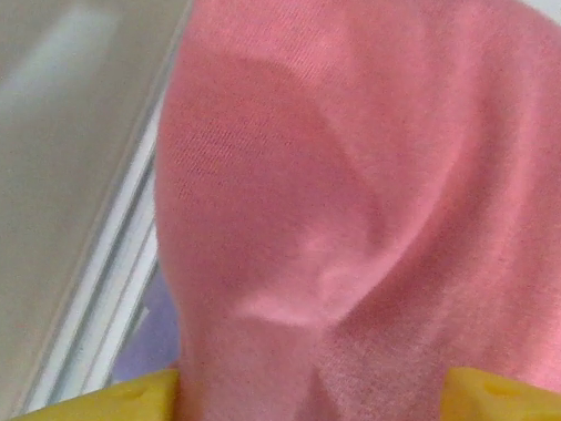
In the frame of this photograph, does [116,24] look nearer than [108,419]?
No

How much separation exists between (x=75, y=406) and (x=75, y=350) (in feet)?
0.545

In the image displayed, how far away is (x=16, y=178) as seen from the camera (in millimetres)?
190

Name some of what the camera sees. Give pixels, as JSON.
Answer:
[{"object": "salmon-pink t-shirt", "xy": [397, 186]}]

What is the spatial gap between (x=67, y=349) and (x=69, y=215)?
0.068 metres

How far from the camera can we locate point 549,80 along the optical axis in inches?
5.16

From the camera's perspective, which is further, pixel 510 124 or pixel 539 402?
pixel 510 124

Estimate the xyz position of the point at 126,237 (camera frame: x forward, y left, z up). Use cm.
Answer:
(22.9, 7.9, -1.4)

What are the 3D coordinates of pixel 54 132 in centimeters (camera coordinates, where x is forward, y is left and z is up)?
(20.0, 10.0, 3.4)

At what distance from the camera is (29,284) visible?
0.720ft

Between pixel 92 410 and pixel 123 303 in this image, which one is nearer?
pixel 92 410

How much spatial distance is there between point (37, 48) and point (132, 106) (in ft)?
0.214

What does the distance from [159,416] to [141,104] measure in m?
0.193

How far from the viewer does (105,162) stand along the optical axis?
0.767 feet

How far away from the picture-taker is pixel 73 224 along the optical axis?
22.9 centimetres

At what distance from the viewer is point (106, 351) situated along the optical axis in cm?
22.0

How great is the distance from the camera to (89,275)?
0.228 meters

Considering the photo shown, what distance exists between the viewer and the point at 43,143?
0.197 meters
